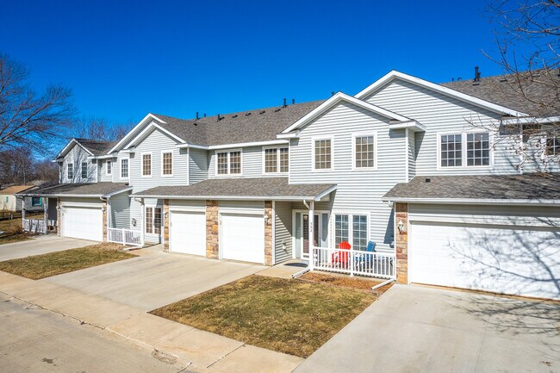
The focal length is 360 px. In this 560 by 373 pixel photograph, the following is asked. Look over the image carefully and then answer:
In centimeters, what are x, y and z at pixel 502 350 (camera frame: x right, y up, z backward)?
(424, -311, -682)

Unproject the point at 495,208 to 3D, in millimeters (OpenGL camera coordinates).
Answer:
(6116, -635, -10164)

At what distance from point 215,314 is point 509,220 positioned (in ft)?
27.5

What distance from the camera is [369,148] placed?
45.6 feet

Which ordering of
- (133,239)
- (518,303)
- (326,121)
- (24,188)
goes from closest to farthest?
(518,303)
(326,121)
(133,239)
(24,188)

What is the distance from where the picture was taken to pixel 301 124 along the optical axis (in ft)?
49.9

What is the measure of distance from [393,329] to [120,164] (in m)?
21.7

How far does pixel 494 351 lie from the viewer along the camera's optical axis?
680 centimetres

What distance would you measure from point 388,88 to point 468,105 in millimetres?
3164

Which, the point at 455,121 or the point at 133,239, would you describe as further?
the point at 133,239

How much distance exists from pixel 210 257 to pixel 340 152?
7.41 m

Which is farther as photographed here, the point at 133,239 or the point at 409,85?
the point at 133,239

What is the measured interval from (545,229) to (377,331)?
18.7 feet

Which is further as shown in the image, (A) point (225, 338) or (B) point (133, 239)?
(B) point (133, 239)

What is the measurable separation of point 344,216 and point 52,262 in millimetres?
12767

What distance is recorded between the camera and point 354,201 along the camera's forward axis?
46.0 feet

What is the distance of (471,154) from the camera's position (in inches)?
512

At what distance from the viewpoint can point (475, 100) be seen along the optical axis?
1256 cm

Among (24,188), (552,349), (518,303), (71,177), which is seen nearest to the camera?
(552,349)

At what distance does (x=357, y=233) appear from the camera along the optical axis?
1400 centimetres

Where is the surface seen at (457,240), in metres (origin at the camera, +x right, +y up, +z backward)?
(5.31, -1.63, -10.77)

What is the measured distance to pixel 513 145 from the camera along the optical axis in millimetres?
11000

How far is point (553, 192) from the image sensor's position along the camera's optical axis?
9711mm
